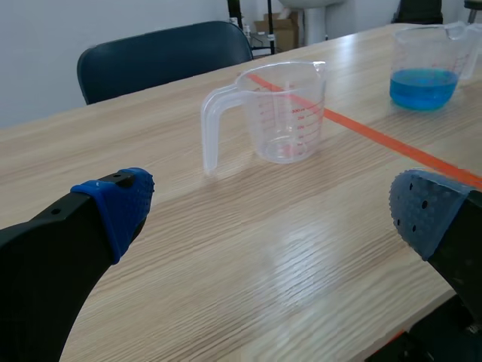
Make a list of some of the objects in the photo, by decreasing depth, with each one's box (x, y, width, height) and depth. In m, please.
- cardboard box: [255, 11, 44, 41], 2.497 m
- white pedestal sink: [279, 0, 66, 45], 2.383 m
- dark blue chair: [78, 21, 174, 83], 0.693 m
- blue liquid: [390, 69, 68, 41], 0.371 m
- clear plastic measuring cup: [390, 22, 92, 88], 0.355 m
- clear plastic measuring cup: [201, 61, 124, 112], 0.270 m
- orange tape strip: [248, 75, 234, 114], 0.269 m

